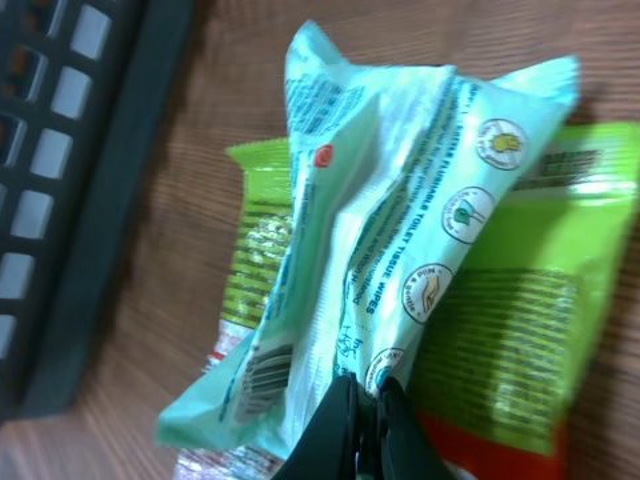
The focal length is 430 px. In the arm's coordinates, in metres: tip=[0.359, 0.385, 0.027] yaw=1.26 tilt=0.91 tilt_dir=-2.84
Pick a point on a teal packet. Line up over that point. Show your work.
Teal packet: pixel (418, 139)
Spot straight below the gripper: (407, 393)
Offset right in the image ≈ 0.016 m
Offset up in the image ≈ 0.057 m
Image right, in the arm's axes = (cos(yaw), sin(yaw)) = (cos(1.26), sin(1.26)) = (0.306, 0.952)
Image up, in the arm's axes = (-sin(yaw), cos(yaw)) = (-0.952, 0.306)
Move = offset right × image right + offset up × image up = 0.016 × (0.306, 0.952) + 0.057 × (-0.952, 0.306) = (-0.049, 0.033) m
New position = tip + move = (0.359, 0.385) + (-0.049, 0.033) = (0.310, 0.418) m
Distance to move = √((-0.049)² + 0.033²) = 0.059 m
Lined up already (within 0.02 m)? 0.059 ≥ 0.02, so no
